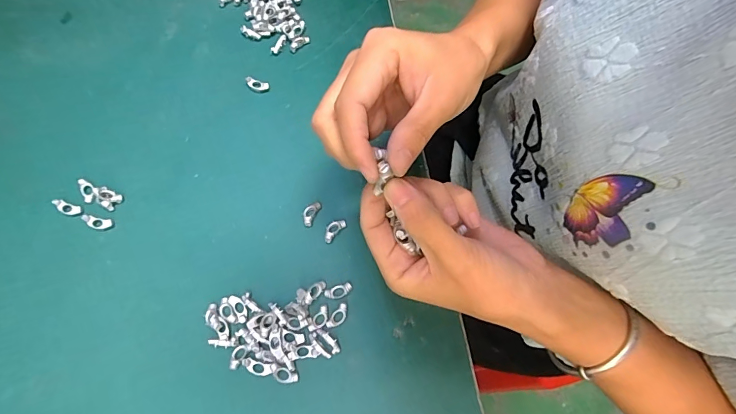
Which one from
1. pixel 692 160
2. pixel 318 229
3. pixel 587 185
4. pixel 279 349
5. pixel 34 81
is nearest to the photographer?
pixel 692 160

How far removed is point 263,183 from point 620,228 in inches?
9.75

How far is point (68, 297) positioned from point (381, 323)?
232mm

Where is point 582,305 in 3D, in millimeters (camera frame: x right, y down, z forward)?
(125, 58, 230)

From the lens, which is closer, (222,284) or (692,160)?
(692,160)

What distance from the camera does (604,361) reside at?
231mm

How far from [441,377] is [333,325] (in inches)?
3.30

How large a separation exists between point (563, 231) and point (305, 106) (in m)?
0.229

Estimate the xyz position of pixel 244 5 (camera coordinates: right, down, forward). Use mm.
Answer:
(-119, -194, 379)

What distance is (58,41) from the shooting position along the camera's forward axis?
372mm

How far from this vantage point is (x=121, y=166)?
32.8 cm

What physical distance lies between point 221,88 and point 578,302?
32.6 centimetres

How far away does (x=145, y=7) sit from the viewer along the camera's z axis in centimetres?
38.7

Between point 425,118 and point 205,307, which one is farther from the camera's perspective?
point 205,307

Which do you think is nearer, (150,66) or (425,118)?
(425,118)

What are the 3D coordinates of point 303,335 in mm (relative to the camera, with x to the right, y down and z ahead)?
(-46, 91, 279)

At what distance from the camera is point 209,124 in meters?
0.342

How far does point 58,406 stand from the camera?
26.5 cm

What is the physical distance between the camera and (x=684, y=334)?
0.703 ft

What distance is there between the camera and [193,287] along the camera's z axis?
0.964ft

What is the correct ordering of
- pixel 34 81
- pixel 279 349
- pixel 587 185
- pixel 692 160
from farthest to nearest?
pixel 34 81 > pixel 279 349 > pixel 587 185 > pixel 692 160

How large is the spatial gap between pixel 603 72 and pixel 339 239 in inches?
7.89

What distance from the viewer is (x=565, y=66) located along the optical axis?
8.76 inches
